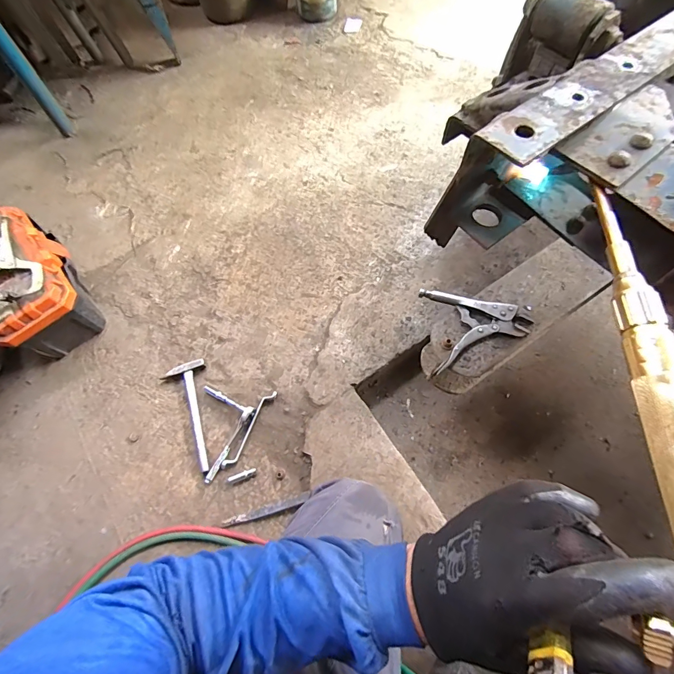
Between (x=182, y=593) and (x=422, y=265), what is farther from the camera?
(x=422, y=265)

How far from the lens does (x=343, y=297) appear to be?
1.060 meters

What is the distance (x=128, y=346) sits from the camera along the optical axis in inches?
41.63

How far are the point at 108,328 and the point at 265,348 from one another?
47.7 centimetres

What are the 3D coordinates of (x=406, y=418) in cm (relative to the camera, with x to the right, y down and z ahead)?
(18.8, 22.2, 102.4)

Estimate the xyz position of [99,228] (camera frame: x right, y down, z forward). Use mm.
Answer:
(-771, -352, 1221)

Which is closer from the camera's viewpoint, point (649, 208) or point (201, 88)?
point (649, 208)

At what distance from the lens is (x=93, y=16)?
4.922 feet

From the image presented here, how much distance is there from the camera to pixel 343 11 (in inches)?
64.31

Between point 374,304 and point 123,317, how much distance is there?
2.409 feet

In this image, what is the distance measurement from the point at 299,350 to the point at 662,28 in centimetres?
83.8

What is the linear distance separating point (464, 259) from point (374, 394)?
467mm

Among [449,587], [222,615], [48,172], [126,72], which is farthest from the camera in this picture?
[126,72]

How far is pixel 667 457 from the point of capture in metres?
0.208

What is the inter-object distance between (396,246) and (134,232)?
832 mm

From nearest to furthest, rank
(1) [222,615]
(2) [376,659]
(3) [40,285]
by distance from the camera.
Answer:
(2) [376,659]
(1) [222,615]
(3) [40,285]

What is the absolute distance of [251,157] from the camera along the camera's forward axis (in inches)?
51.58

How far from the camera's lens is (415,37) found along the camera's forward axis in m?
1.537

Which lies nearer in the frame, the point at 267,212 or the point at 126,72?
the point at 267,212

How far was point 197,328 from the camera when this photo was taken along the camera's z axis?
1053mm

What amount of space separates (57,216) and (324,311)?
965 mm

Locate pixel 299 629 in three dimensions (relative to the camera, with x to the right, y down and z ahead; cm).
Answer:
(-2.9, 23.0, 29.5)

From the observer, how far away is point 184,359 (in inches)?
40.40
